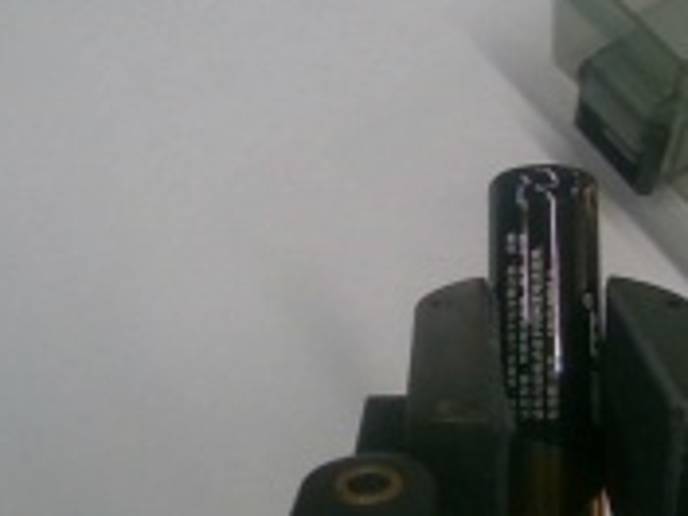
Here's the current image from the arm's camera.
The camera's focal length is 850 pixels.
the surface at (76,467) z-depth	19.5cm.
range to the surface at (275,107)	23.4cm.
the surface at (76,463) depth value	19.6cm.
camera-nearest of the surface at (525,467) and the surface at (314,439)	The surface at (525,467).
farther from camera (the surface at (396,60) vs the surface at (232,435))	The surface at (396,60).
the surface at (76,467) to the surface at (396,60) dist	13.0cm.
